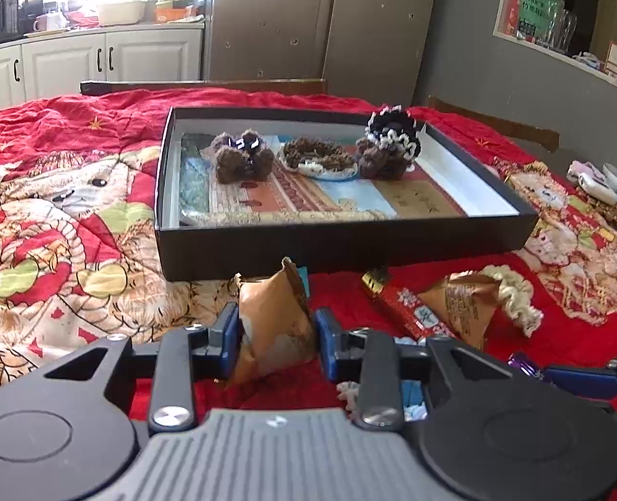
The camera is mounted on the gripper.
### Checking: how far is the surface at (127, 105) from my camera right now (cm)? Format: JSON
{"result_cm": 42.6}

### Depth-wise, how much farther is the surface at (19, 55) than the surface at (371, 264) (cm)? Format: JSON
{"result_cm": 81.7}

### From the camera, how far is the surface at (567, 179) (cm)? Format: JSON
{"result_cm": 56.6}

